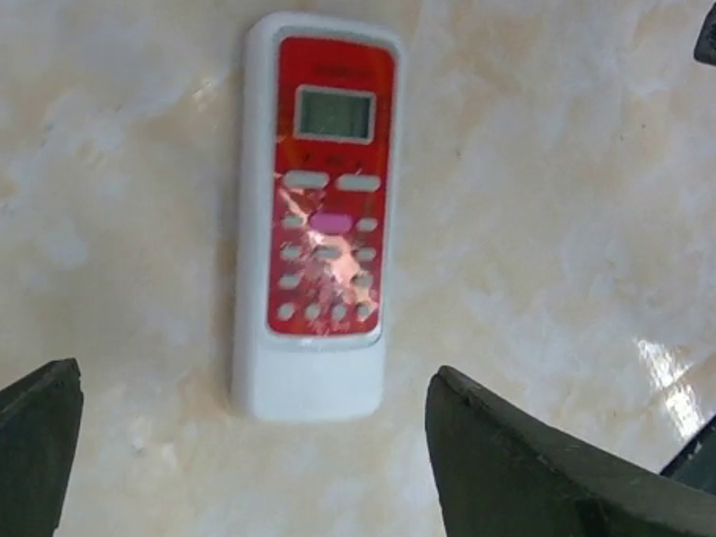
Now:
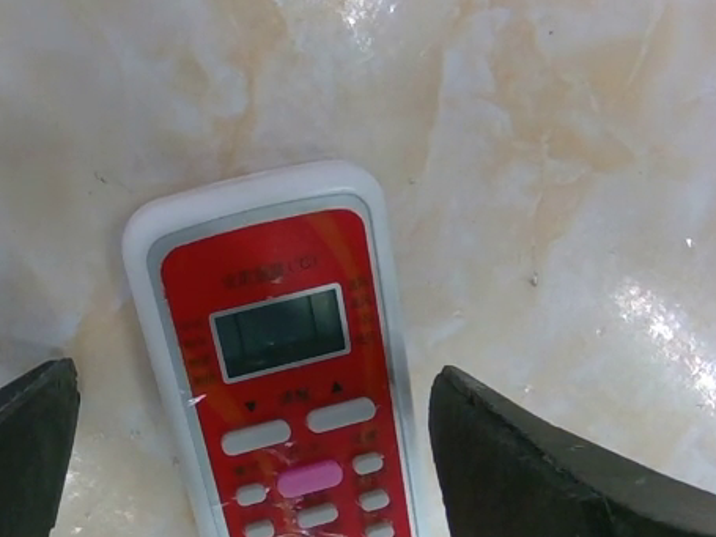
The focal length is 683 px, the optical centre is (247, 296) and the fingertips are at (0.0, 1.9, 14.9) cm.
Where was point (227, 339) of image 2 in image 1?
[304, 107]
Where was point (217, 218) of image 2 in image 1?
[318, 29]
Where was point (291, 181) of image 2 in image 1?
[360, 26]
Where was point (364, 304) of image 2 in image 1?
[385, 115]
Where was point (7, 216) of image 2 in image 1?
[156, 5]
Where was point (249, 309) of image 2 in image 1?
[322, 92]
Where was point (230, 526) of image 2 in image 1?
[273, 242]
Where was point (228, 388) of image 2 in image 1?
[296, 141]
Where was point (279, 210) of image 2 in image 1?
[354, 37]
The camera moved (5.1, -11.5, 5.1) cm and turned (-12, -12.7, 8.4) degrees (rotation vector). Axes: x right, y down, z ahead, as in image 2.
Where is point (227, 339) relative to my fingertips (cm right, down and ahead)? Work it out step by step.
In image 1: (304, 107)
Lens distortion: small
Corrected for the turn = (304, 107) rotated by (12, 12.7, -8.4) degrees = (430, -91)
Shift in y = -91 − 339 = -430 px
Pixels from centre = -91 − 296 = -387 px
Depth = (focal length × move down − pixels from centre × move ahead) ÷ shift = (683 × (-11.5) − (-387) × 5.1) ÷ (-430) = (-7854.5 − (-1973.7)) ÷ (-430) = -5880.8 ÷ (-430) = 13.7 cm
Right of the camera = (x − centre x) × depth ÷ focal length = (227 − 247) × 13.7 ÷ 683 = -0.4 cm
Down from the camera = (y − centre y) × depth ÷ focal length = (339 − 296) × 13.7 ÷ 683 = 0.9 cm
From the fingertips = (right, down, depth) − fingertips = (-0.4, 0.9, 13.7) − (0.0, 1.9, 14.9) = (-0.4, -1.0, -1.2) cm
Between the fingers? maybe
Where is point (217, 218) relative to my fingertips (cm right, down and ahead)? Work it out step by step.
In image 1: (318, 29)
Lens distortion: small
Corrected for the turn = (318, 29) rotated by (12, 12.7, -8.4) degrees = (436, -193)
Shift in y = -193 − 218 = -411 px
Pixels from centre = -193 − 296 = -489 px
Depth = (focal length × move down − pixels from centre × move ahead) ÷ shift = (683 × (-11.5) − (-489) × 5.1) ÷ (-411) = (-7854.5 − (-2493.9)) ÷ (-411) = -5360.6 ÷ (-411) = 13.0 cm
Right of the camera = (x − centre x) × depth ÷ focal length = (217 − 247) × 13.0 ÷ 683 = -0.6 cm
Down from the camera = (y − centre y) × depth ÷ focal length = (218 − 296) × 13.0 ÷ 683 = -1.5 cm
From the fingertips = (right, down, depth) − fingertips = (-0.6, -1.5, 13.0) − (0.0, 1.9, 14.9) = (-0.6, -3.4, -1.9) cm
Between the fingers? no
